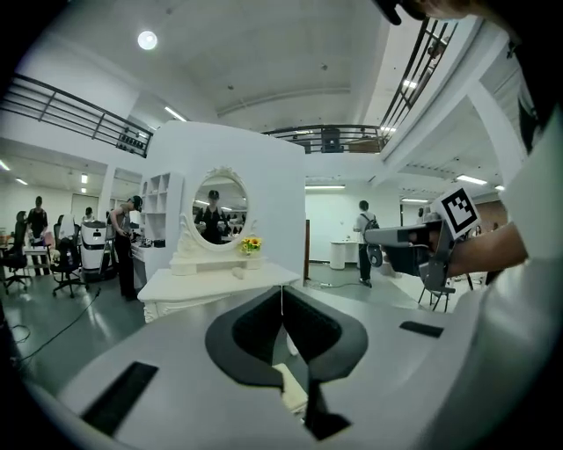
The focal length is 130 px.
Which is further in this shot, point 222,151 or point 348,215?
point 348,215

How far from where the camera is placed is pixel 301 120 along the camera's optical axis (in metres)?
4.865

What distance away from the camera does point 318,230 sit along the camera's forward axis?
4.165 meters

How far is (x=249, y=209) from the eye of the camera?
3.777ft

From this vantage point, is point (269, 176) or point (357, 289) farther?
point (357, 289)

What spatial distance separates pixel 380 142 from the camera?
8.982ft

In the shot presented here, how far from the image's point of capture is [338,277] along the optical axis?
2.962 m

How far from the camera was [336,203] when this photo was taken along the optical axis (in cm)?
409.1

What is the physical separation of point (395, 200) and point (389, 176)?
138.8 cm

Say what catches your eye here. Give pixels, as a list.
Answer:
- oval mirror (218,206)

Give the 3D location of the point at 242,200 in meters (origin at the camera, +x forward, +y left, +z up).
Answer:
(1.149, 0.343, 0.203)

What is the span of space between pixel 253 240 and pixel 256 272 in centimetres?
25.9

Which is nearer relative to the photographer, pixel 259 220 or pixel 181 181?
pixel 259 220

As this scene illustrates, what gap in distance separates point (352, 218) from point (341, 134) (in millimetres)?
2513

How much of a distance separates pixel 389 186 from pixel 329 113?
366.3cm

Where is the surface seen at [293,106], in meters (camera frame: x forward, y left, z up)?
(4.215, -0.486, 4.588)

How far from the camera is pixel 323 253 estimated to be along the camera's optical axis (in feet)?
13.391

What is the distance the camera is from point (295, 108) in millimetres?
4285
